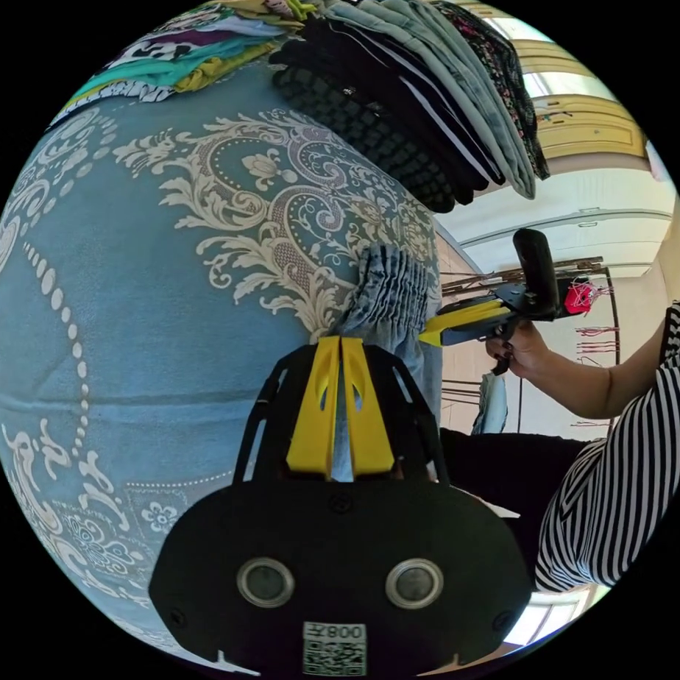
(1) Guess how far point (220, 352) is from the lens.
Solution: 0.099 meters
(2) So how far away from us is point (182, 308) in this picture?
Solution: 0.087 meters
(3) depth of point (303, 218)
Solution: 0.135 meters
